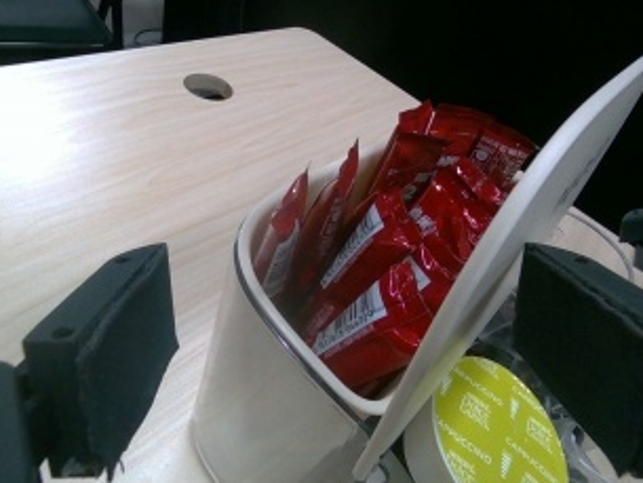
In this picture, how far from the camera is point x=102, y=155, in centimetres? The estimated depth of point x=102, y=155 from the camera is 33.7 centimetres.
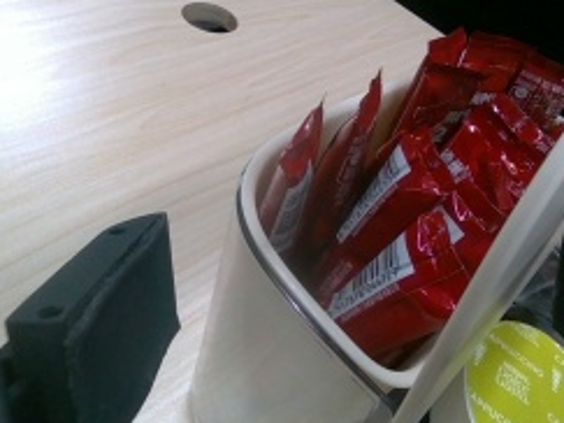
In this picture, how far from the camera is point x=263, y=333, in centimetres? The estimated depth of point x=263, y=333 from the camera is 13.5 centimetres.
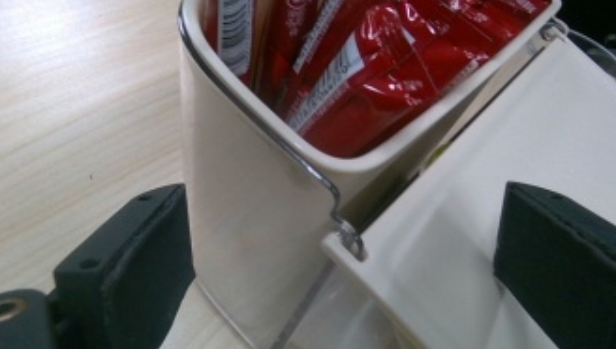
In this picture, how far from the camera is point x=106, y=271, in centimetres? The estimated depth of point x=106, y=271 from the camera is 6.3 centimetres.
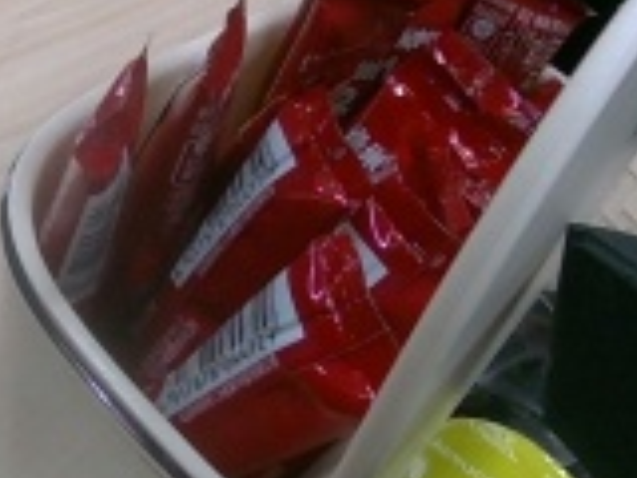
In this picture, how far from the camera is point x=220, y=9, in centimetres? The estimated depth of point x=220, y=9 from the camera is 45.5 centimetres.
